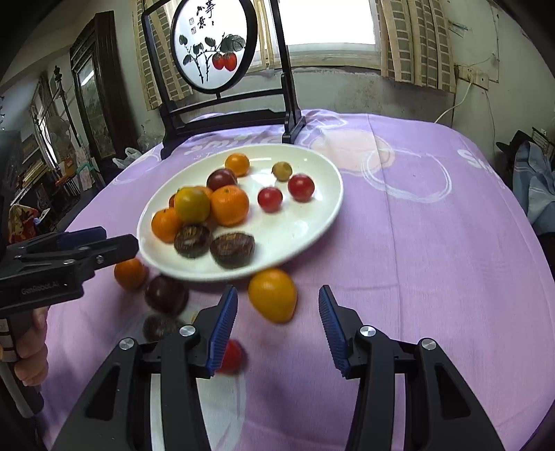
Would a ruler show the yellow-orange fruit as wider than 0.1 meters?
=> no
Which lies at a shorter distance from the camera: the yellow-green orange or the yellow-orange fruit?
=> the yellow-orange fruit
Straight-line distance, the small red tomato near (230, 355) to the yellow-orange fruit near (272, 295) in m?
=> about 0.053 meters
